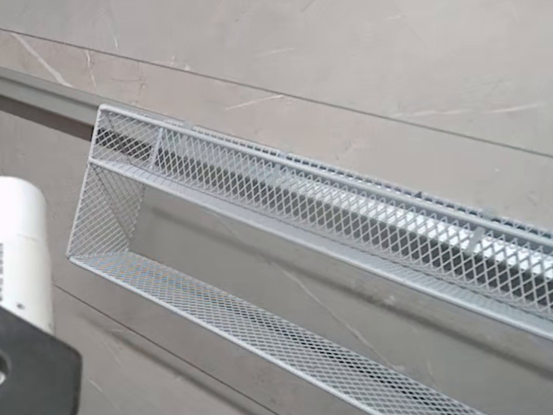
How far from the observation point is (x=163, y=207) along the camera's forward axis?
1.878 feet

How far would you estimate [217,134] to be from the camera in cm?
53.1

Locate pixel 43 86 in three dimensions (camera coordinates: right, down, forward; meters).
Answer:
(-0.268, -0.135, 0.605)

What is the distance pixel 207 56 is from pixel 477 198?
10.63 inches

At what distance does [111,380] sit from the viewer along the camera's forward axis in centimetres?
56.3

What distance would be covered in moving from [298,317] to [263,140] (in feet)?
0.52

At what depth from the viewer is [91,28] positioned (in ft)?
2.07

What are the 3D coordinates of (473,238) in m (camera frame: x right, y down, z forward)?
(0.130, 0.024, 0.464)

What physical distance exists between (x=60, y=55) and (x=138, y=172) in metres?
0.27

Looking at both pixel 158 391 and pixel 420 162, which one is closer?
pixel 420 162

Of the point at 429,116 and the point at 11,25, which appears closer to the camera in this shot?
the point at 429,116

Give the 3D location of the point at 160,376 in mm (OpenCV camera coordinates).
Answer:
(-118, 163, 548)

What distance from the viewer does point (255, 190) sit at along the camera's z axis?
513 mm

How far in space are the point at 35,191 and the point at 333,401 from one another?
41.9 centimetres

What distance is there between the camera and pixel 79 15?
2.097 feet

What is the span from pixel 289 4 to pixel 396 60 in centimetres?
11.0

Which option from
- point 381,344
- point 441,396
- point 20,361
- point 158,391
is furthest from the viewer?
point 158,391

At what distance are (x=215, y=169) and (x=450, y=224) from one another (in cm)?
19.2

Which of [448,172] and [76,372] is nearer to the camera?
[76,372]

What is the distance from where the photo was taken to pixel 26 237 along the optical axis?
122 millimetres

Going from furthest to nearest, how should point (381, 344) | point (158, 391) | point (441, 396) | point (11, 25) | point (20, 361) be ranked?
point (11, 25)
point (158, 391)
point (381, 344)
point (441, 396)
point (20, 361)

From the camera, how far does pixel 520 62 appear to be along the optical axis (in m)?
0.50

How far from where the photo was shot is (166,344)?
55.2 centimetres
